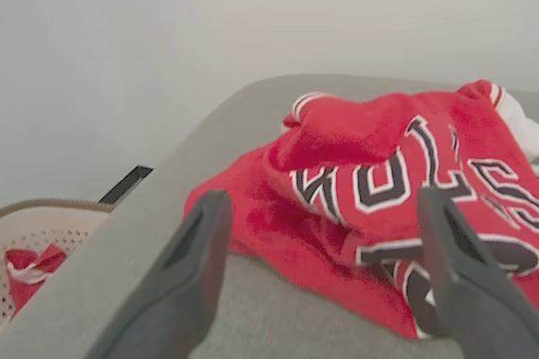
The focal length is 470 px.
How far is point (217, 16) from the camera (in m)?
0.735
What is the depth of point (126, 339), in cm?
6.9
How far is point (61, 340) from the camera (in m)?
0.268
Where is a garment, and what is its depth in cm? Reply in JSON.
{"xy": [321, 187], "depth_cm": 23.4}
